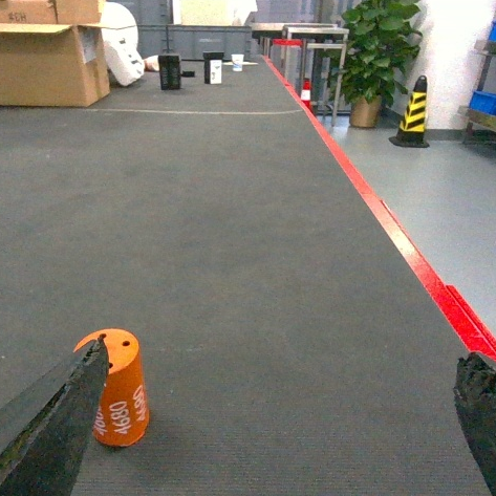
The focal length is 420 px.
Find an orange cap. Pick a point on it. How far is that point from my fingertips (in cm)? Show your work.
Where the fingertips would meet: at (265, 349), depth ≈ 10.1 cm
Orange cap: at (122, 419), depth ≈ 29.8 cm
Forward = object depth − fingertip depth = 29.8 − 10.1 = 19.7 cm
Right of the fingertips ≈ -8.5 cm
Down from the fingertips ≈ 9.5 cm
Total distance = √(forward² + right² + down²) = √(19.7² + (-8.5)² + 9.5²) = 23.5 cm
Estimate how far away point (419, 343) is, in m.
0.420
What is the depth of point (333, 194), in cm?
77.1
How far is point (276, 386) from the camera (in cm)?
36.7
